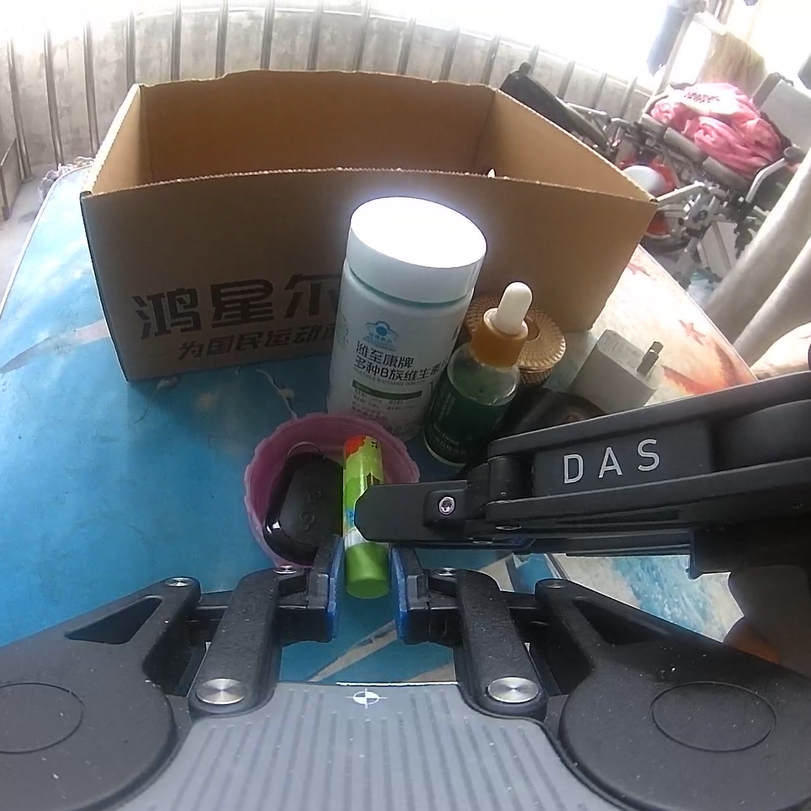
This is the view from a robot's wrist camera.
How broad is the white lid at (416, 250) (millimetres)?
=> Maybe 45 millimetres.
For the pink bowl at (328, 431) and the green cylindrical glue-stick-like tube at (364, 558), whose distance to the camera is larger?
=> My answer is the pink bowl.
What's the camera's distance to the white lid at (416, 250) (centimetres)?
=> Somewhere near 15.5 centimetres.
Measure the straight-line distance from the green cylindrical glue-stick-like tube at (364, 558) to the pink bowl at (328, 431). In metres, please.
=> Roughly 0.079 metres.
